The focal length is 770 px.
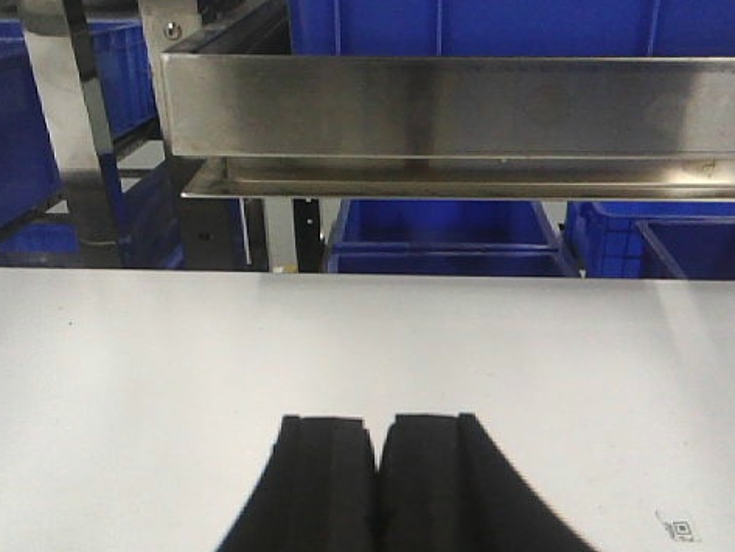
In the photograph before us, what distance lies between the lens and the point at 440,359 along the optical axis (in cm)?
51.3

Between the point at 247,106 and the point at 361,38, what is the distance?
88 mm

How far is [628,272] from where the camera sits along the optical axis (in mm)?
1262

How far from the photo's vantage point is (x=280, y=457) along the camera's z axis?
10.1cm

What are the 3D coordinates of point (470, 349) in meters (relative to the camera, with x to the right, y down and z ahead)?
(0.070, 0.050, 0.521)

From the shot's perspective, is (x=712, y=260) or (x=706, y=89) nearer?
(x=706, y=89)

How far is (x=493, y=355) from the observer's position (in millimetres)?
516

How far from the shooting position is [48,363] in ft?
1.69

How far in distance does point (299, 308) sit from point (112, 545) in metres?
0.21

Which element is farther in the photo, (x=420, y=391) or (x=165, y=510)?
(x=420, y=391)

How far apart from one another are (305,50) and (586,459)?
31.5cm

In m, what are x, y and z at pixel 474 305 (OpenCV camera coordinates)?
(0.079, 0.022, 0.560)

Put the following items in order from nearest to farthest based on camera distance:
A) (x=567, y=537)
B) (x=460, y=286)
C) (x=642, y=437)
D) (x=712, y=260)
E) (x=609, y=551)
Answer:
(x=567, y=537) → (x=609, y=551) → (x=642, y=437) → (x=460, y=286) → (x=712, y=260)

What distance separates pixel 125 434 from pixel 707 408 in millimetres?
357

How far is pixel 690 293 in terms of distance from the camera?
1.877 ft

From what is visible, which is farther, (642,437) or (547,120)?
(547,120)

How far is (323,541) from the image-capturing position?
3.30 inches

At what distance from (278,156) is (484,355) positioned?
19.6 centimetres

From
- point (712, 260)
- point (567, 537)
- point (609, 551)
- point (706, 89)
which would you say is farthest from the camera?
point (712, 260)

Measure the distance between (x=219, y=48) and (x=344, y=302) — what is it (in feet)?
0.66

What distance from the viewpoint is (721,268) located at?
1255mm

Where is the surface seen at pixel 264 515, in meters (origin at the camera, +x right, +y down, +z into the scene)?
(-0.012, 0.028, 0.089)

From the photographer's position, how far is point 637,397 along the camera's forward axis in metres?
0.48
